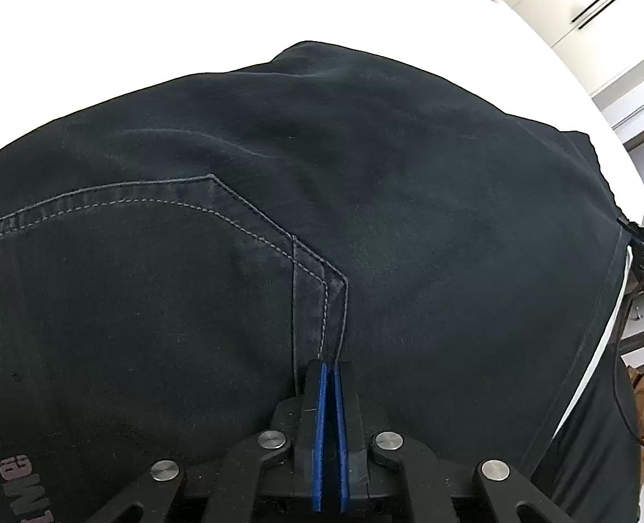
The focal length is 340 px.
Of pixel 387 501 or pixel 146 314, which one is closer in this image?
pixel 387 501

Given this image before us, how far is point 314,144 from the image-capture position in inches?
5.83

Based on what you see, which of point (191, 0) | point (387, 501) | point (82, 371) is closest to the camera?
point (387, 501)

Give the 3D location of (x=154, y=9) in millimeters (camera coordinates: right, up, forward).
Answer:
(-132, 203, 198)

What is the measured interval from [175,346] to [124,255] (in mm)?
34

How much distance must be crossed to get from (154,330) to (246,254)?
0.137 ft

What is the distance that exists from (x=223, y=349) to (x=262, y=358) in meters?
0.014

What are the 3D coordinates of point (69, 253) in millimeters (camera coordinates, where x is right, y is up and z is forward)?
(-85, 4, 95)

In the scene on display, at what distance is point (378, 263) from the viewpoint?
0.146 meters

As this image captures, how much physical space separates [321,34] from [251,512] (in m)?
0.322

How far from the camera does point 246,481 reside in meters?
0.062

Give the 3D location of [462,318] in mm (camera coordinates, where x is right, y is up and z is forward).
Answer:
(66, -26, 153)

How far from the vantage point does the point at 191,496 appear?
0.061 meters

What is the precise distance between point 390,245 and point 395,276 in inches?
0.55

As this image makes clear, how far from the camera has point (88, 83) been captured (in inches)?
6.06

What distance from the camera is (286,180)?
5.48 inches

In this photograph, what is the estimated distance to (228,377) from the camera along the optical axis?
108mm

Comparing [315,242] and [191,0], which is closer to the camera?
[315,242]

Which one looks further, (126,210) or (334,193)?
(334,193)

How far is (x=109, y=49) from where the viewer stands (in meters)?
0.168

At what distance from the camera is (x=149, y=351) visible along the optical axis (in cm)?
9.7

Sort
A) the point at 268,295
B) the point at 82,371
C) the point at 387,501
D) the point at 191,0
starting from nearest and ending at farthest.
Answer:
the point at 387,501, the point at 82,371, the point at 268,295, the point at 191,0
